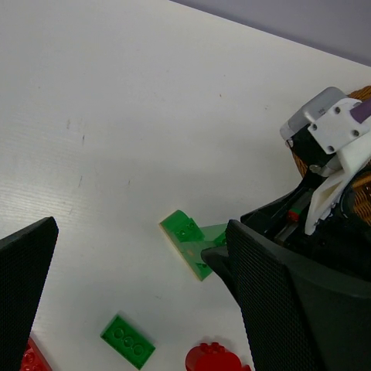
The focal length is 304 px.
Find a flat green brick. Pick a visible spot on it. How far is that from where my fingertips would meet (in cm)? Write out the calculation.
Where the fingertips would meet: pixel (139, 223), depth ≈ 14.9 cm
Flat green brick: pixel (127, 340), depth ≈ 36.6 cm
Ahead = object depth - fingertip depth = 36.6 - 14.9 = 21.7 cm
Right of the fingertips ≈ -2.3 cm
Down from the fingertips ≈ 16.9 cm
Total distance = √(ahead² + right² + down²) = √(21.7² + (-2.3)² + 16.9²) = 27.6 cm
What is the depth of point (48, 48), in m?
0.419
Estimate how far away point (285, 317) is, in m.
0.083
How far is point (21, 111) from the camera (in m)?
0.393
